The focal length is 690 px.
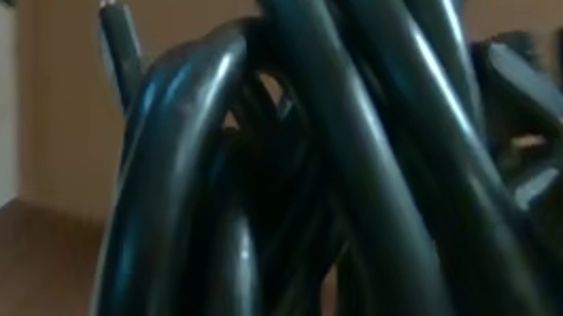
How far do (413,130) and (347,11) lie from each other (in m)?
0.018

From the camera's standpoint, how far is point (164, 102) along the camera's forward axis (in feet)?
0.261

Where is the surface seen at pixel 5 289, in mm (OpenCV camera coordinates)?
(-342, 163, 813)

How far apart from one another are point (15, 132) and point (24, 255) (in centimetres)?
20.3

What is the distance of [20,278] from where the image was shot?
83.7cm

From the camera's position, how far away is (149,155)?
7.7cm

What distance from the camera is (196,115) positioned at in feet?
0.262

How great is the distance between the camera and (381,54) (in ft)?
0.297

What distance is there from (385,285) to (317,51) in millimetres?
30

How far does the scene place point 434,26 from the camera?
9.6cm

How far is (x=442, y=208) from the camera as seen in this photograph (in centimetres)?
9.1

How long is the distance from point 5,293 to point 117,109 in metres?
0.297

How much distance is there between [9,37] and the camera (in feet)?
3.011

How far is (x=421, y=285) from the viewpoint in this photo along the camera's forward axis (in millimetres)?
87

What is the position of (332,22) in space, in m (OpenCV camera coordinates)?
(0.006, -0.017, 0.091)

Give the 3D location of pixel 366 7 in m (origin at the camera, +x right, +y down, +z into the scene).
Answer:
(0.011, -0.019, 0.092)
